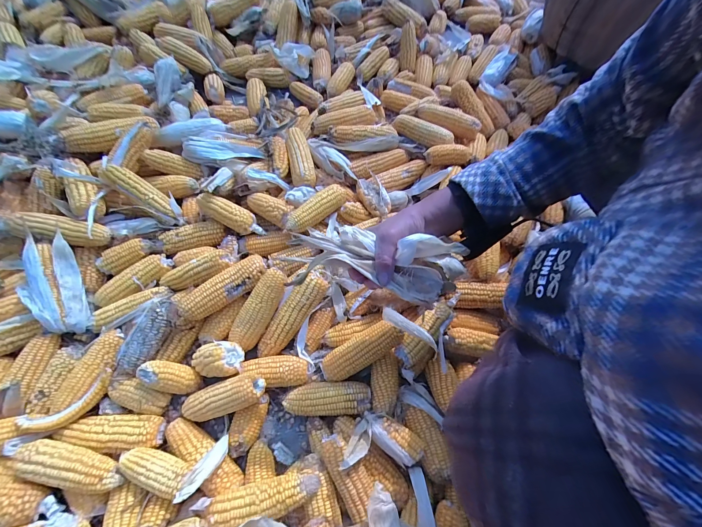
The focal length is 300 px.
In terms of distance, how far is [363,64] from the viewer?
86.1 centimetres

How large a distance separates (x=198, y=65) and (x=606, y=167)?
3.419 feet

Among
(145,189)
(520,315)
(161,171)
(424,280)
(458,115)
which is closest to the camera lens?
(520,315)

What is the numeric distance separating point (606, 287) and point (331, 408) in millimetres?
430

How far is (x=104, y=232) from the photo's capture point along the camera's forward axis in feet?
1.903

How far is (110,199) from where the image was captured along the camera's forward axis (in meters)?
0.639

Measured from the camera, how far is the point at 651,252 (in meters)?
0.159

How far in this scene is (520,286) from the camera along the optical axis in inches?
8.33

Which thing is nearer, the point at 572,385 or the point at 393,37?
the point at 572,385

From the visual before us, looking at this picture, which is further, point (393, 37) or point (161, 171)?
point (393, 37)

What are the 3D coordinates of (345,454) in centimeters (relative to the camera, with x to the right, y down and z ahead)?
(-0.8, 26.6, 42.2)

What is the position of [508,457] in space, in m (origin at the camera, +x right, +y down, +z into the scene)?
(0.082, 0.100, 0.157)

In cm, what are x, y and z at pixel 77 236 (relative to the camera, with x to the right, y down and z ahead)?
(-51.6, -5.0, 57.2)

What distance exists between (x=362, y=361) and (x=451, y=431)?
30.3 centimetres

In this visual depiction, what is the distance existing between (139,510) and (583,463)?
54.8 centimetres

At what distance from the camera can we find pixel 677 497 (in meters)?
0.105

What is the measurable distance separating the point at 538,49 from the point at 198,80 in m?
0.979

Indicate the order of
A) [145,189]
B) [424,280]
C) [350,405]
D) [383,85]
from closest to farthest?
1. [424,280]
2. [350,405]
3. [145,189]
4. [383,85]

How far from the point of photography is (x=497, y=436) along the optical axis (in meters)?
0.164

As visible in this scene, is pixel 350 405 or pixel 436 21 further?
pixel 436 21

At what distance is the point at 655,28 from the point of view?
0.250m

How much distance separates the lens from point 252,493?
398 millimetres

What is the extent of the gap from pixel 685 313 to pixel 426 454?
1.401ft
